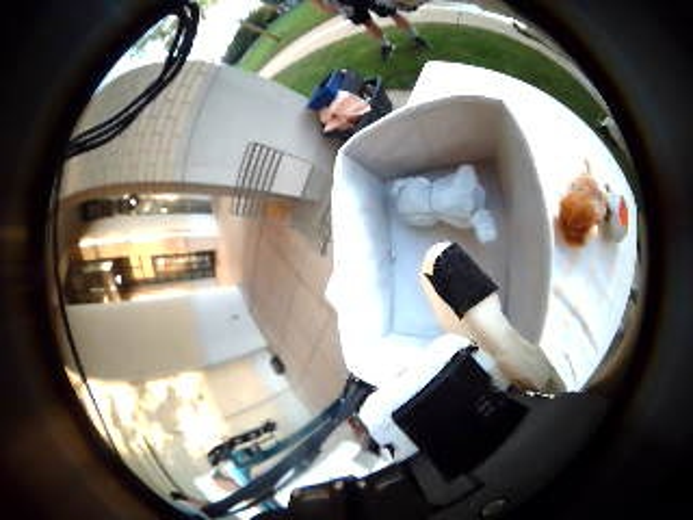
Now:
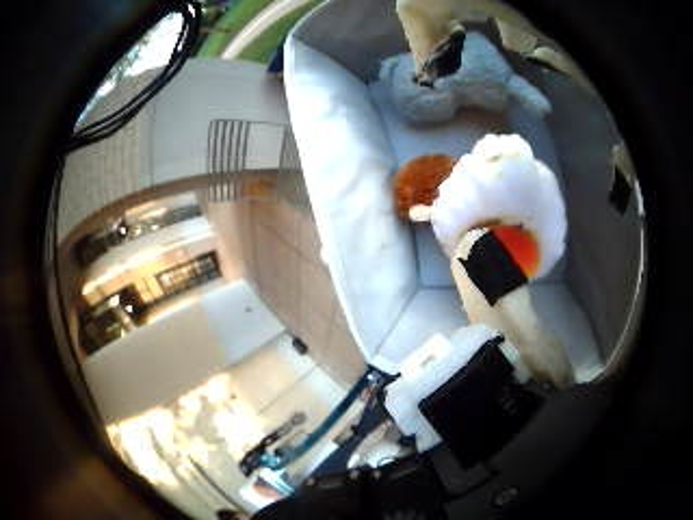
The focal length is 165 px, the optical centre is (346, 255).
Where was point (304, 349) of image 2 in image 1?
[280, 369]
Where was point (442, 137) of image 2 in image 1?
[425, 237]
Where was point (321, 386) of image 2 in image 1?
[288, 409]
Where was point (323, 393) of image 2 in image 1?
[289, 415]
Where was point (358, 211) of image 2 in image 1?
[360, 284]
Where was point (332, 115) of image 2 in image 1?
[356, 224]
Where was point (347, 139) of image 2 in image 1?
[362, 240]
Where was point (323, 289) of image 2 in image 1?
[314, 315]
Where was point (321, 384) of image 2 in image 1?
[289, 407]
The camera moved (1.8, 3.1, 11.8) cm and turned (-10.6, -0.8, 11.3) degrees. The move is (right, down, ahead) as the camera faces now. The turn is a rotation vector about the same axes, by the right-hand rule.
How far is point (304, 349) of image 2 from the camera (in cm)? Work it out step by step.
In image 1: (280, 369)
Lens distortion: too large to triangulate
Estimated depth ≈ 275.0 cm
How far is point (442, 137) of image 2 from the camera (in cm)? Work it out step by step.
In image 1: (425, 237)
Lens distortion: too large to triangulate
Estimated depth ≈ 15.5 cm
